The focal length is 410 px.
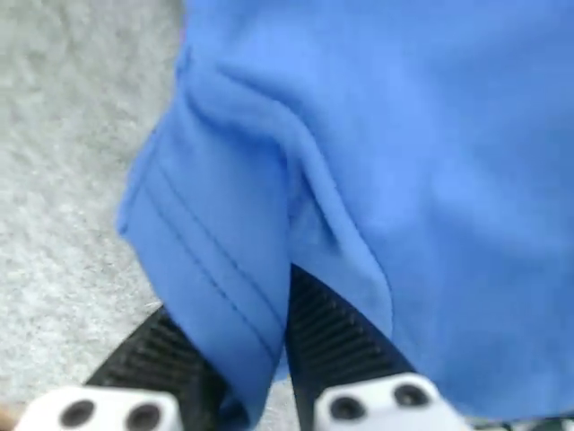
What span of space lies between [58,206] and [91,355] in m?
0.07

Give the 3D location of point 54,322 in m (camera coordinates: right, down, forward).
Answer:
(-0.089, 0.044, 0.160)

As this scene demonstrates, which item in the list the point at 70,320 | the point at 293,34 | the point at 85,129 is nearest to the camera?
the point at 293,34

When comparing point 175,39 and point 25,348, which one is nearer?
point 175,39

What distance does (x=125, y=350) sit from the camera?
0.09 meters

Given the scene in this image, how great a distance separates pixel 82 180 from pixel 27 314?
0.233 ft

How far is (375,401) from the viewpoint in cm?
7.5

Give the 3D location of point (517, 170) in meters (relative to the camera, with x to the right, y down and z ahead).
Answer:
(0.061, -0.011, 0.106)

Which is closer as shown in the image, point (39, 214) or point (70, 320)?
point (39, 214)

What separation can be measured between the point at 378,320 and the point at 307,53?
0.08 meters

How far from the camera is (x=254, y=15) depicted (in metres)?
0.10

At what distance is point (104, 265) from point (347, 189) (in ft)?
0.29

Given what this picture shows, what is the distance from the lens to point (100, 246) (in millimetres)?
139

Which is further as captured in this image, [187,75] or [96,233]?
[96,233]

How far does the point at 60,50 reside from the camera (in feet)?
0.35

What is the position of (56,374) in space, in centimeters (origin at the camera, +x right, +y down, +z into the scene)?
(-9.7, 7.1, 17.7)

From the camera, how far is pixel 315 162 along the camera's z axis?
109 millimetres

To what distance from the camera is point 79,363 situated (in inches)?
6.75

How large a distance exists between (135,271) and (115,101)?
60mm

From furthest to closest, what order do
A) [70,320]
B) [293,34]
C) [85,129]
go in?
[70,320], [85,129], [293,34]

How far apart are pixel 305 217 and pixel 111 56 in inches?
2.67

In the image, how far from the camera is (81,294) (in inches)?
5.96

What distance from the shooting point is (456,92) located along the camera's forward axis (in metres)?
0.10
